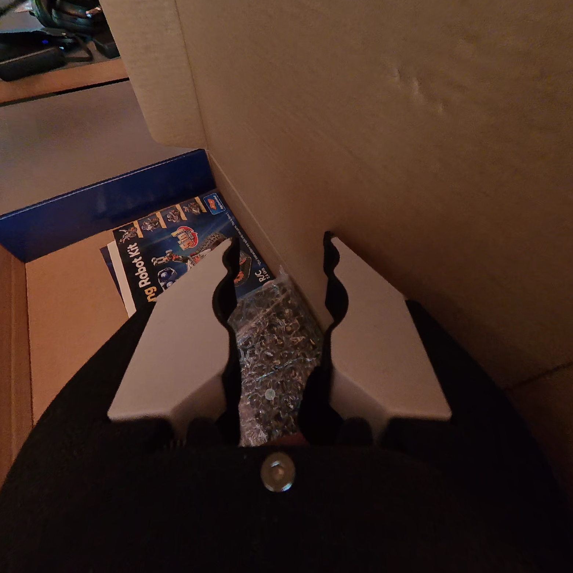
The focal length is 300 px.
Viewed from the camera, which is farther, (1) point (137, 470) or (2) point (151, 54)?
(2) point (151, 54)

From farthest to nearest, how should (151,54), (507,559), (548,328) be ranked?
(151,54), (548,328), (507,559)

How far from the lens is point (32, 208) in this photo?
26.7 centimetres

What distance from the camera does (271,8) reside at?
115 millimetres

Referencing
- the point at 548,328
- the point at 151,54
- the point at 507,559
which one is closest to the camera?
the point at 507,559

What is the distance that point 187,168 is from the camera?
1.035 ft

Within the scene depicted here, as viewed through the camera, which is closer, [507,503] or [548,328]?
[507,503]

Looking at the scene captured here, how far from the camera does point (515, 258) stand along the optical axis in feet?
0.242

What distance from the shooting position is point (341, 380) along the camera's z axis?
0.236 ft

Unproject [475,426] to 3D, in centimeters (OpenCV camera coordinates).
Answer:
(3.8, 2.8, 6.3)

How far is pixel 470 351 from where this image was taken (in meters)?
0.098

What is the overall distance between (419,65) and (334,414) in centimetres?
19.4

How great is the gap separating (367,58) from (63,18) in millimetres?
740

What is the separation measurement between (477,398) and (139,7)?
306 mm

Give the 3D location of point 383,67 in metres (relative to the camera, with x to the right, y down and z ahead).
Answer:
(0.029, -0.065, 0.083)

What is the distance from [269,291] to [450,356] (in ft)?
0.549

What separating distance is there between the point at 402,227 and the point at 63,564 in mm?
111

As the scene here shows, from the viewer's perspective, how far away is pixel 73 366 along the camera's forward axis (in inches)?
9.87

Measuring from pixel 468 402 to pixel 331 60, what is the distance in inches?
4.44

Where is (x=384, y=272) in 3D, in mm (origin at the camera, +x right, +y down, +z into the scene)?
(41, -6, 125)

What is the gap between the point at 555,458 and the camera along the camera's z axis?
8.2 cm

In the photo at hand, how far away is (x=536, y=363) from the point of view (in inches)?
3.11

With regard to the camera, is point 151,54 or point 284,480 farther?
point 151,54
